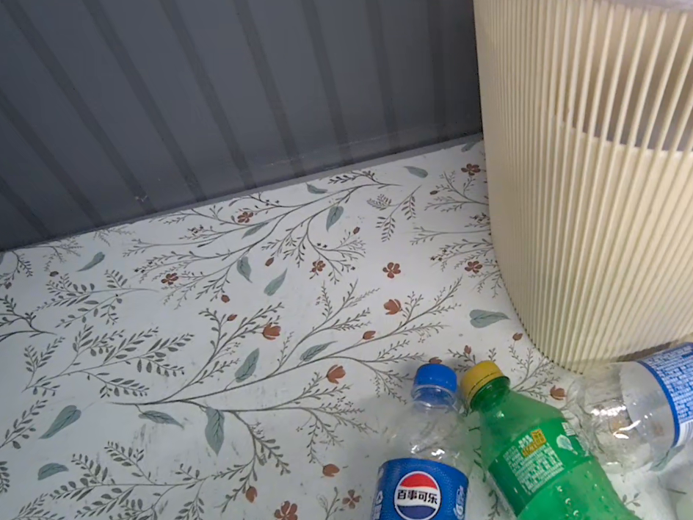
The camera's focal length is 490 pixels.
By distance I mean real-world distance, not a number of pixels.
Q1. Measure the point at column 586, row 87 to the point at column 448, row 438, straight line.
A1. ~0.197 meters.

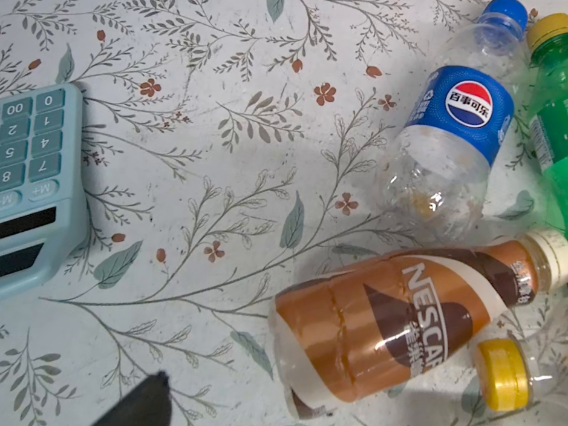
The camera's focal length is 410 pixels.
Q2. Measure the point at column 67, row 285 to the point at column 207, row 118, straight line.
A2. ~0.128 meters.

